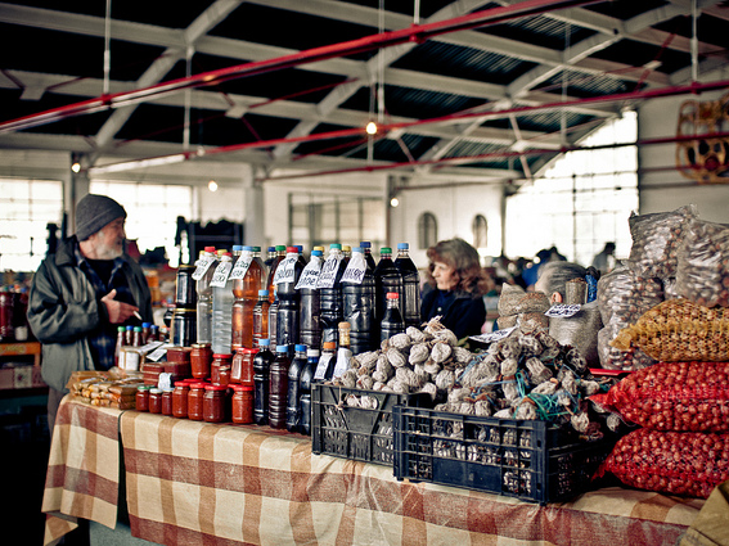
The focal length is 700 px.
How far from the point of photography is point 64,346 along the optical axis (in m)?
3.98

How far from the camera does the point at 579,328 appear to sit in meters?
2.67

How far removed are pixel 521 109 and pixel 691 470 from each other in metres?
9.10

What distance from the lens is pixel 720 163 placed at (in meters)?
16.3

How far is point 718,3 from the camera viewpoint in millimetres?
11118

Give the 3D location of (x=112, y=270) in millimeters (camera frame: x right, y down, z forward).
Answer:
(-1515, -15, 4233)

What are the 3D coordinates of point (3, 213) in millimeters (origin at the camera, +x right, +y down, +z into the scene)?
(-6918, -1133, 13520)

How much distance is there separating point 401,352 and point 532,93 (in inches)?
562

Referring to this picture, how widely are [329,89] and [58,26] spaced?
5.35 metres

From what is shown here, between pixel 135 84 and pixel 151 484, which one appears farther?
pixel 135 84

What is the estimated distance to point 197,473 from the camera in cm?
268

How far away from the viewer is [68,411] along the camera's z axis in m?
3.49

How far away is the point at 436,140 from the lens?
1761 centimetres

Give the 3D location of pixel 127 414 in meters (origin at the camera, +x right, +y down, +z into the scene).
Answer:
(-1.03, 0.62, 3.07)

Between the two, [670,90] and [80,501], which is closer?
[80,501]

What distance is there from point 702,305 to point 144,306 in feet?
11.4

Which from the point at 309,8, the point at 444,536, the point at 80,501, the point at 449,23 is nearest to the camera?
the point at 444,536

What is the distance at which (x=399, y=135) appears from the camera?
16.0m

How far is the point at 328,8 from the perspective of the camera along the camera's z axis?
33.8 ft

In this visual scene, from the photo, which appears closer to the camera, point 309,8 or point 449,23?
point 449,23

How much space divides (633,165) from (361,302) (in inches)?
720

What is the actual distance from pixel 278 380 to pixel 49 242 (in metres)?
7.21

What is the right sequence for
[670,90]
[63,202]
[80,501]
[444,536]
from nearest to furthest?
[444,536], [80,501], [670,90], [63,202]
